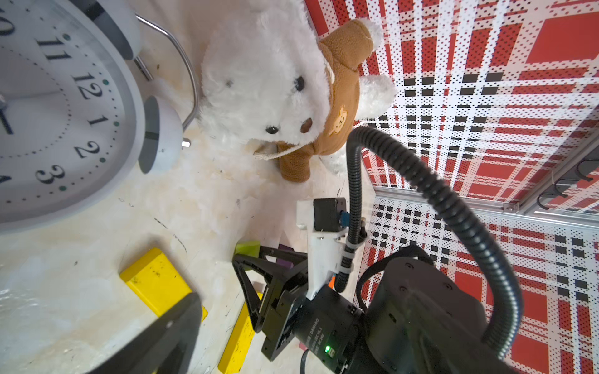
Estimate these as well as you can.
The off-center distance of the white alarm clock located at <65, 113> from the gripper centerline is 4.5 in to the left.
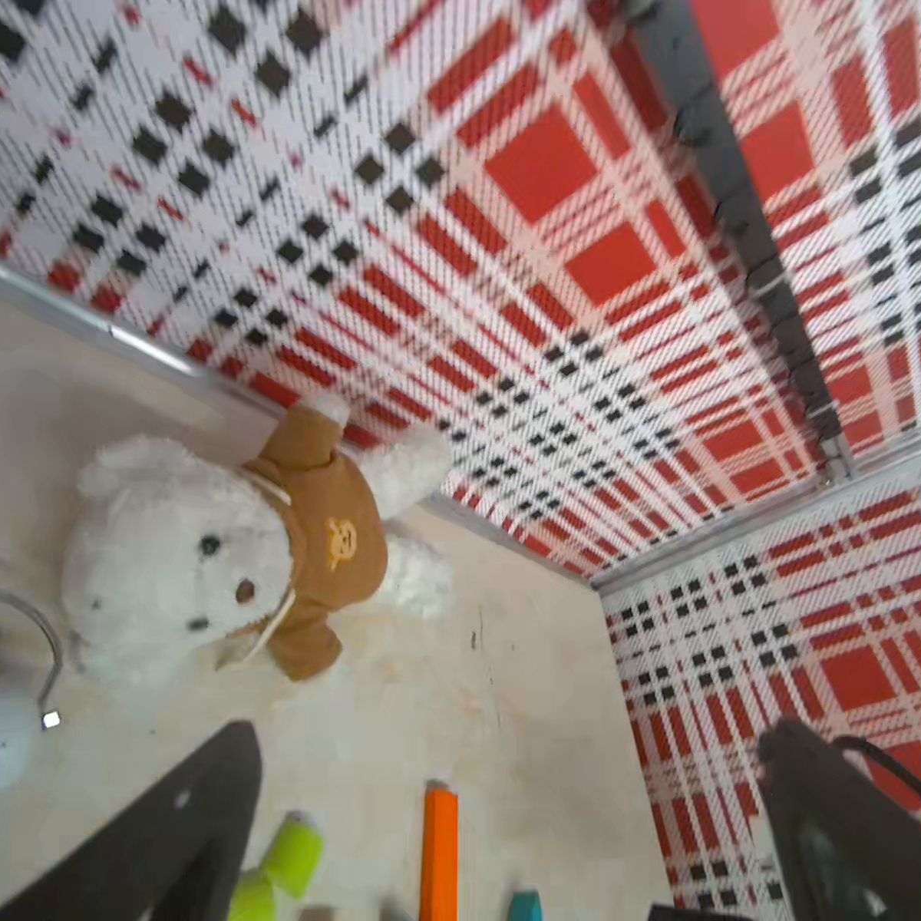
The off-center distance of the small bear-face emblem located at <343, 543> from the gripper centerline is 5.1 in to the left.
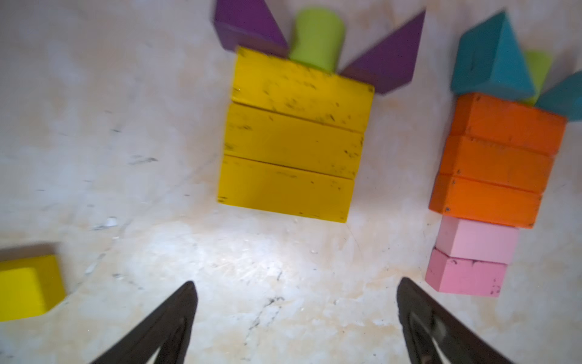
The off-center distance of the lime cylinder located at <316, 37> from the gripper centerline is 0.6 in to the right.
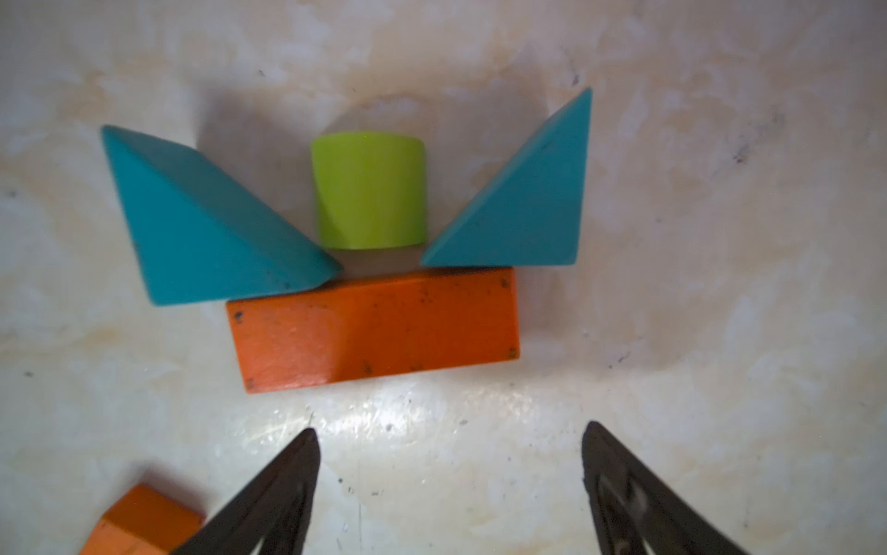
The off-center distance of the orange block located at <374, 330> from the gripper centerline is 0.9 in to the left.
